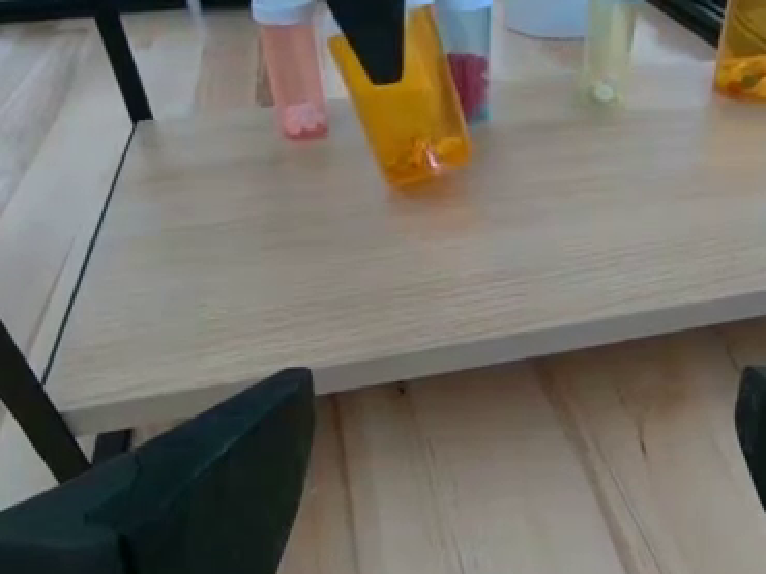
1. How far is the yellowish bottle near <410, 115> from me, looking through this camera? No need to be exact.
27 centimetres
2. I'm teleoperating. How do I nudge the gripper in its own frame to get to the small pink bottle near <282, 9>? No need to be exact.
Left by 9 centimetres, up by 6 centimetres and forward by 23 centimetres
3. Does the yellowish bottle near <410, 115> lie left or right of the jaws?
Left
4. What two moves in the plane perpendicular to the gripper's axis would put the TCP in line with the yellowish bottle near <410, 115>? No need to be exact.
Left by 3 centimetres and up by 2 centimetres
